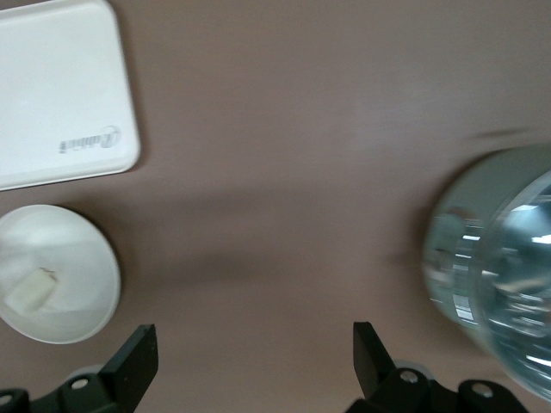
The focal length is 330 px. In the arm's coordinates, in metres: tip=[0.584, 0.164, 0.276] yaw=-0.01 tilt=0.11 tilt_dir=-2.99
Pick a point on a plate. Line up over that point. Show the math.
Plate: at (57, 275)
Going straight down, the gripper lands at: (289, 226)
Error right in the image: about -0.333 m
Error up in the image: about -0.075 m
Image right, in the arm's axes = (cos(yaw), sin(yaw)) = (cos(-0.01), sin(-0.01)) = (1.000, -0.010)
Image up, in the arm's axes = (-sin(yaw), cos(yaw)) = (0.010, 1.000)
Move = error right * image right + error up * image up = -0.333 * (1.000, -0.010) + (-0.075) * (0.010, 1.000) = (-0.334, -0.072) m
New position = tip + move = (0.584, 0.164) + (-0.334, -0.072) = (0.250, 0.092) m
Distance to move = sqrt((-0.334)^2 + (-0.072)^2) = 0.342 m
Already lined up (within 0.02 m)? 0.342 >= 0.02, so no
